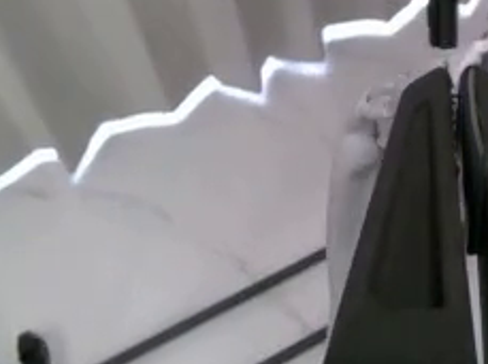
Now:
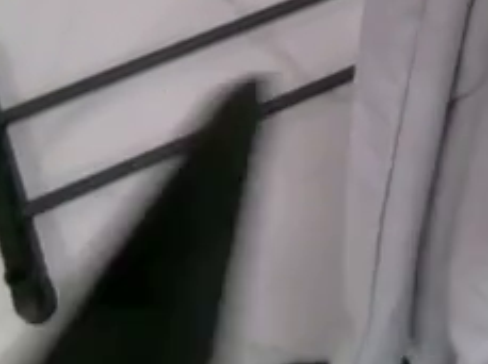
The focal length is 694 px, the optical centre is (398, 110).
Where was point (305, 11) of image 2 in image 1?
[306, 272]
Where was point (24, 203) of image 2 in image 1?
out of view
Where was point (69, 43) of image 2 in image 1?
[113, 321]
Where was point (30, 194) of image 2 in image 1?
out of view
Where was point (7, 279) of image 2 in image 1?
out of view
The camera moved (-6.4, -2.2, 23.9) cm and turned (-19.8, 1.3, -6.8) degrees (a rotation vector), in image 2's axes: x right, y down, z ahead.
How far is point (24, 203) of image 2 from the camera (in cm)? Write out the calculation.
Match in image 1: out of view, so can't triangulate
Depth ~ 87.1 cm
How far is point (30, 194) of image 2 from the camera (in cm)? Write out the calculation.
Match in image 1: out of view, so can't triangulate
Depth ~ 89.3 cm
